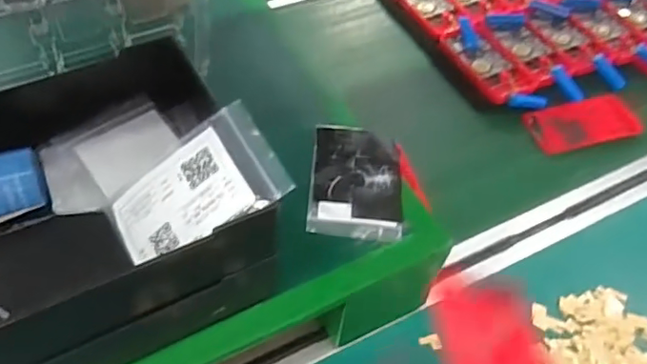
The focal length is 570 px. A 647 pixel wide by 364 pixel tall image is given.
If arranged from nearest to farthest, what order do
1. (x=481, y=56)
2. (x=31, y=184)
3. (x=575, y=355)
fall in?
1. (x=31, y=184)
2. (x=575, y=355)
3. (x=481, y=56)

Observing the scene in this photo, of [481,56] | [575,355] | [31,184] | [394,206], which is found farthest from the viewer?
[481,56]

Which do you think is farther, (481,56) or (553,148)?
(481,56)

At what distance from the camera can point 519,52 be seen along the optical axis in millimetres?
707

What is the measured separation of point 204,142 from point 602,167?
45.6 cm

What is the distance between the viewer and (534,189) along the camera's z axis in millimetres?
599

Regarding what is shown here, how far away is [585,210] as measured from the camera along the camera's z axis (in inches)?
22.79

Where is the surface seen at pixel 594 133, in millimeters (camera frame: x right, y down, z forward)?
(297, -53, 638)

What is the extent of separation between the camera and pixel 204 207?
31.7cm

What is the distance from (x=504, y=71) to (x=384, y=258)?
36.2 centimetres

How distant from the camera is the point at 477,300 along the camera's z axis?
37.3 cm

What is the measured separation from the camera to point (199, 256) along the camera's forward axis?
18.01 inches

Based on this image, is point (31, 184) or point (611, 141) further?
point (611, 141)

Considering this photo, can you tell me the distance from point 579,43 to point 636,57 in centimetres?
7.0

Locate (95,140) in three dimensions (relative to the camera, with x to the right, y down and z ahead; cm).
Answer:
(-14.7, -2.7, 36.6)

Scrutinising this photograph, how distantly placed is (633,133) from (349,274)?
0.415 meters

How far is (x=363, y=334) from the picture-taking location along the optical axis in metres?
0.479

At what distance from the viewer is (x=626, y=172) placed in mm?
607

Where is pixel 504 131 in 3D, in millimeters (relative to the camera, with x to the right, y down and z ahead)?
(205, -58, 656)

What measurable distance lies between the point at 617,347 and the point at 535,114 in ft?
0.890

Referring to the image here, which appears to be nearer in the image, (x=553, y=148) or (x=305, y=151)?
(x=305, y=151)

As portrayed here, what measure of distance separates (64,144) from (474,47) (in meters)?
0.501

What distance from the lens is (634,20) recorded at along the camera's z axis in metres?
0.757
